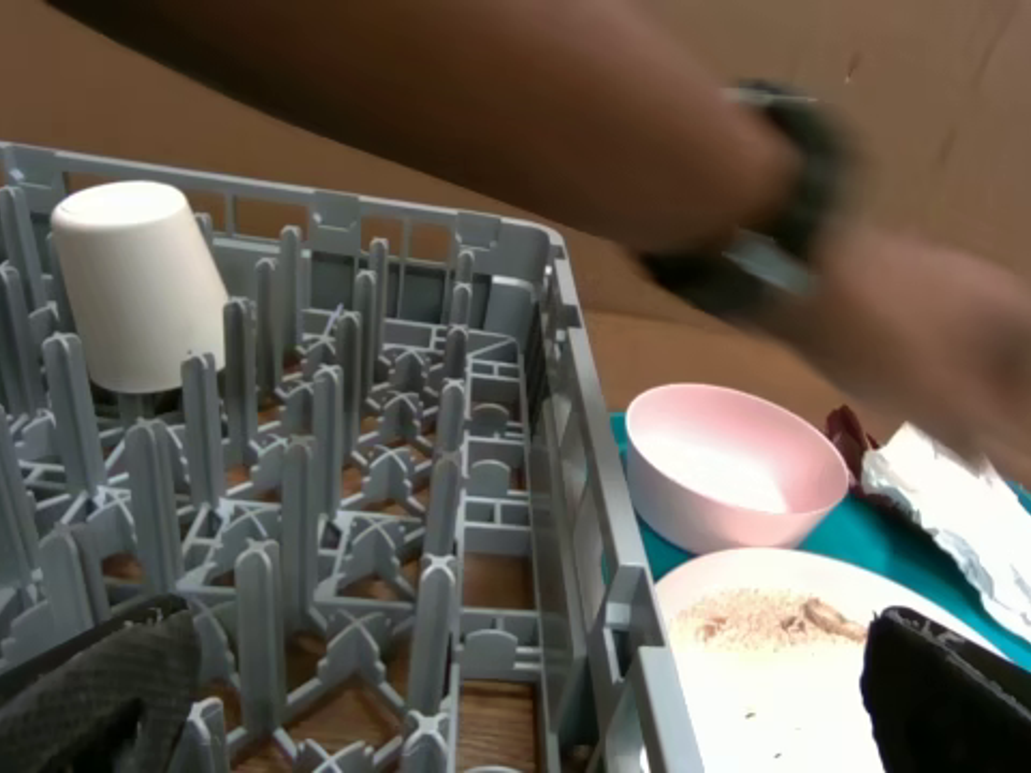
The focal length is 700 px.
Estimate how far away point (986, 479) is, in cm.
40.2
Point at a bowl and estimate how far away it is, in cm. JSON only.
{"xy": [735, 471], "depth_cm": 40.0}
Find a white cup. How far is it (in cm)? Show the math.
Pixel: (142, 282)
Edge pixels: (117, 183), (172, 388)
Size in pixels = √((172 - 117)² + (388 - 183)²) = 212 px
True size ≈ 10.2 cm
Distance from the camera = focal length · true size / size in pixels = 700 · 10.2 / 212 = 33.7 cm
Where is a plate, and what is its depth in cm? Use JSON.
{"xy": [778, 716], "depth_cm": 27.6}
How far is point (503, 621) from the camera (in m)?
0.28
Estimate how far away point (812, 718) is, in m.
0.28
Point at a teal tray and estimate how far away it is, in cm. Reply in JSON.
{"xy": [855, 537], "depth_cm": 39.5}
